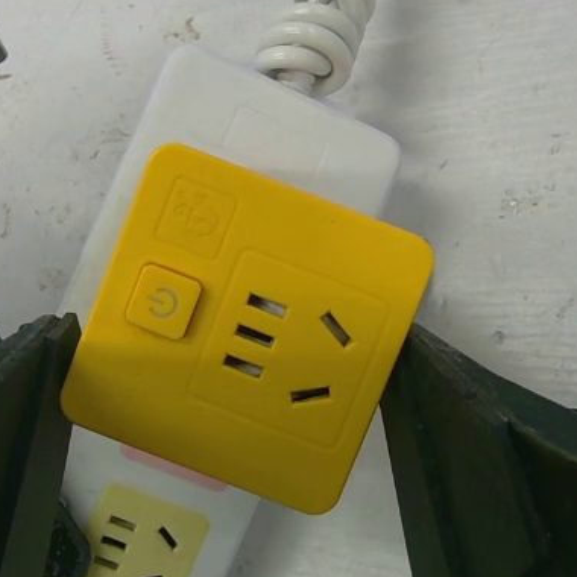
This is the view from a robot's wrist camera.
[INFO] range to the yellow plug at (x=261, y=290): 12.3 centimetres
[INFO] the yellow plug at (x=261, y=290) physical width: 5.6 centimetres
